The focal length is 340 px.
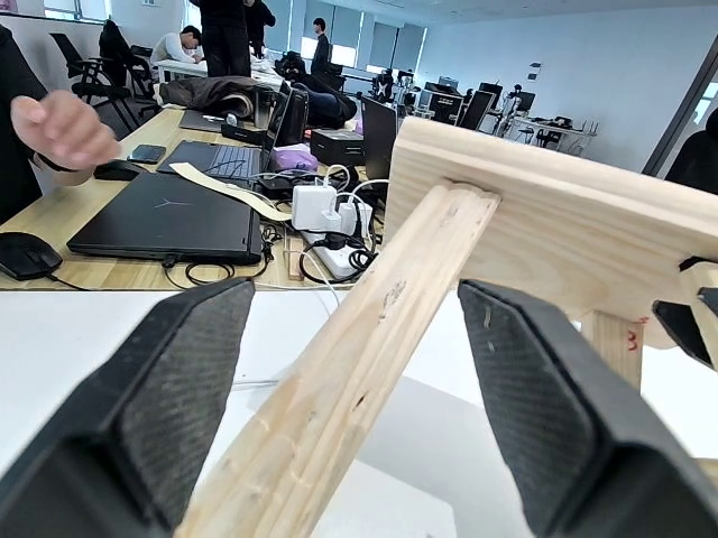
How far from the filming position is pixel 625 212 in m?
0.123

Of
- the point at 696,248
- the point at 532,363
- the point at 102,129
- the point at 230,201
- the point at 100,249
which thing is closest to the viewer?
the point at 532,363

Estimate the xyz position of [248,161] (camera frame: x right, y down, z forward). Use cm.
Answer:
(-31.9, -34.1, 100.7)

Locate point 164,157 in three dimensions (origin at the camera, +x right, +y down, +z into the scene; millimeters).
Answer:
(-526, -328, 935)

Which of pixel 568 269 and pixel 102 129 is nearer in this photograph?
pixel 568 269

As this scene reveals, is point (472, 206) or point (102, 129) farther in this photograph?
point (102, 129)

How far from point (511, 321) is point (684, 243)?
0.104 meters

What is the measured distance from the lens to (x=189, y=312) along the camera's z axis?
0.068 meters

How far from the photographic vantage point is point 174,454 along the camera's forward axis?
0.205 ft

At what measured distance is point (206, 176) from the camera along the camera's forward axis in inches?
31.51

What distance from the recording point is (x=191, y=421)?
0.222 ft

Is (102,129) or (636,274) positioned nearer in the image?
(636,274)

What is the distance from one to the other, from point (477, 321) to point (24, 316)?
502 millimetres

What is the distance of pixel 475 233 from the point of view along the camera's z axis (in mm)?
133

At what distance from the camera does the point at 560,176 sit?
0.129 m

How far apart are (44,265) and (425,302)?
1.766 ft

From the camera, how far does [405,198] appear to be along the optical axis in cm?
17.7

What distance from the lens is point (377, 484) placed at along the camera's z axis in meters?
0.291

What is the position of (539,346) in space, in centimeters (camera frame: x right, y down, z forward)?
(3.3, 1.2, 6.1)

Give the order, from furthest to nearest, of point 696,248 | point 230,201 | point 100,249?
point 230,201, point 100,249, point 696,248

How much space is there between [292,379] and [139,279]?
463 millimetres

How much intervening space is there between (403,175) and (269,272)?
419 millimetres
